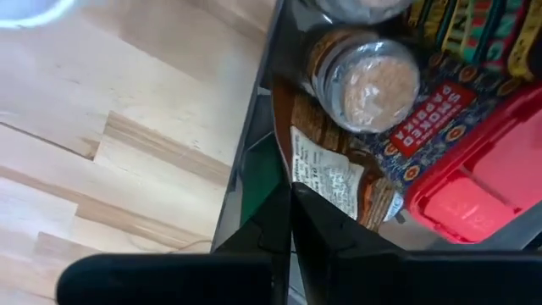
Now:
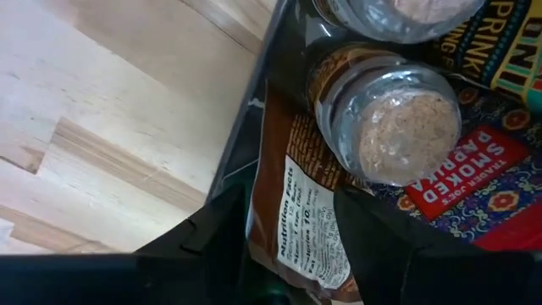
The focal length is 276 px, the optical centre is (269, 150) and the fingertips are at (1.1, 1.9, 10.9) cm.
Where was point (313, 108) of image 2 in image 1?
[311, 81]
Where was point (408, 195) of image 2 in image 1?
[393, 143]
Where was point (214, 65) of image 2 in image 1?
[228, 56]
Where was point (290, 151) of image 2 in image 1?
[295, 122]
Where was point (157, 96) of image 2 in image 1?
[185, 86]
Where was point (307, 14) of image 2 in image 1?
[302, 7]
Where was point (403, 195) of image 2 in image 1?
[389, 144]
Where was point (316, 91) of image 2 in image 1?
[311, 68]
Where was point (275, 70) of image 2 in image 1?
[278, 57]
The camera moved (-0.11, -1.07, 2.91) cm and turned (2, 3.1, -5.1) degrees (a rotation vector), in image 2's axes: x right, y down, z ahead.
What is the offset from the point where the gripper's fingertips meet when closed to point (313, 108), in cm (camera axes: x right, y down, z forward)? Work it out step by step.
Same point in image 1: (311, 81)
Lens distortion: small
Without the rotation = (311, 81) rotated by (-2, -3.1, 5.1) degrees = (301, 95)
Disparity in y = 95 − 108 = -13 px
Pixels from centre = 95 − 150 = -55 px
Depth = (focal length × move down − pixels from centre × move ahead) ÷ disparity = (276 × (-1.07) − (-55) × 2.91) ÷ (-13) = (-295.32 − (-160.05)) ÷ (-13) = -135.27 ÷ (-13) = 10.4 cm
Right of the camera = (x − centre x) × depth ÷ focal length = (313 − 269) × 10.4 ÷ 276 = 1.7 cm
Down from the camera = (y − centre y) × depth ÷ focal length = (108 − 150) × 10.4 ÷ 276 = -1.6 cm
Offset = (right, down, depth) − fingertips = (1.7, -1.6, 10.4) − (1.1, 1.9, 10.9) = (0.6, -3.5, -0.5) cm
If I closed now, would that point be between the fingertips? no
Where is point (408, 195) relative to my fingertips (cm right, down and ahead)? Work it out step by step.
Same point in image 1: (393, 143)
Lens distortion: small
Without the rotation = (393, 143) rotated by (-2, -3.1, 5.1) degrees = (375, 163)
Disparity in x = 375 − 408 = -33 px
Pixels from centre = 375 − 269 = 106 px
Depth = (focal length × move right − pixels from centre × move ahead) ÷ disparity = (276 × (-0.11) − 106 × 2.91) ÷ (-33) = (-30.36 − 308.46) ÷ (-33) = -338.82 ÷ (-33) = 10.3 cm
Right of the camera = (x − centre x) × depth ÷ focal length = (408 − 269) × 10.3 ÷ 276 = 5.2 cm
Down from the camera = (y − centre y) × depth ÷ focal length = (195 − 150) × 10.3 ÷ 276 = 1.7 cm
Offset = (right, down, depth) − fingertips = (5.2, 1.7, 10.3) − (1.1, 1.9, 10.9) = (4.1, -0.2, -0.6) cm
If I closed now, would that point be between the fingertips? maybe
